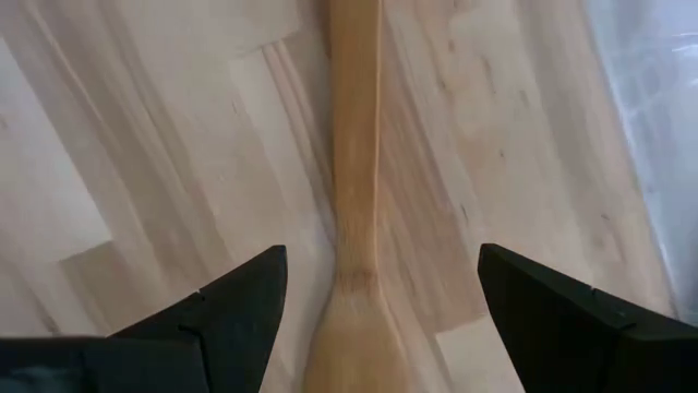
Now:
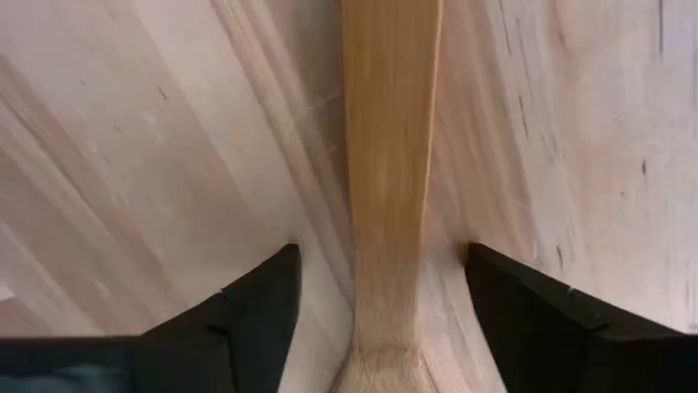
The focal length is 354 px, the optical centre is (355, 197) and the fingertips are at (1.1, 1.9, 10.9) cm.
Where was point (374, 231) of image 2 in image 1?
[348, 188]
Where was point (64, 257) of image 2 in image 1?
[153, 210]
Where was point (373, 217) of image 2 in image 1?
[347, 177]
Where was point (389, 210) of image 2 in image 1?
[357, 174]
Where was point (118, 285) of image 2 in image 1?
[182, 228]
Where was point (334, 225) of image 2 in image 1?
[321, 176]
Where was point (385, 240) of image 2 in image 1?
[354, 189]
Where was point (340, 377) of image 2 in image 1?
[327, 299]
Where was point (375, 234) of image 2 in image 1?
[349, 189]
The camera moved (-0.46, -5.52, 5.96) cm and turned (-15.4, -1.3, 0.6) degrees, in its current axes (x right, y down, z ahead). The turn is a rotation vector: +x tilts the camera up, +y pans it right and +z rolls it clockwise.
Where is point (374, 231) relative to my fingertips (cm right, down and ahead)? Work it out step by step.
Same point in image 1: (348, 188)
Lens distortion: small
With the camera's turn undone = (348, 188) rotated by (15.4, 1.3, -0.6) degrees = (355, 90)
Parallax in y = 90 - 231 = -141 px
Pixels from centre = 90 - 197 = -107 px
Depth = (focal length × move down - pixels from centre × move ahead) / parallax = (354 × (-5.52) - (-107) × 5.96) / (-141) = (-1954.08 - (-637.72)) / (-141) = -1316.36 / (-141) = 9.3 cm
Right of the camera = (x - centre x) × depth / focal length = (374 - 355) × 9.3 / 354 = 0.5 cm
Down from the camera = (y - centre y) × depth / focal length = (231 - 197) × 9.3 / 354 = 0.9 cm
From the fingertips = (right, down, depth) - fingertips = (0.5, 0.9, 9.3) - (1.1, 1.9, 10.9) = (-0.6, -1.0, -1.6) cm
Would the fingertips close on that exact spot? maybe
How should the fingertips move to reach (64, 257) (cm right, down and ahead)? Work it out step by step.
Same point in image 1: (153, 210)
Lens distortion: small
With the camera's turn undone = (153, 210) rotated by (15.4, 1.3, -0.6) degrees = (158, 116)
Parallax in y = 116 - 257 = -141 px
Pixels from centre = 116 - 197 = -81 px
Depth = (focal length × move down - pixels from centre × move ahead) / parallax = (354 × (-5.52) - (-81) × 5.96) / (-141) = (-1954.08 - (-482.76)) / (-141) = -1471.32 / (-141) = 10.4 cm
Right of the camera ≈ -8.7 cm
Down from the camera ≈ 1.8 cm
From the fingertips = (right, down, depth) - fingertips = (-8.7, 1.8, 10.4) - (1.1, 1.9, 10.9) = (-9.8, -0.1, -0.5) cm
Would the fingertips close on that exact spot? no
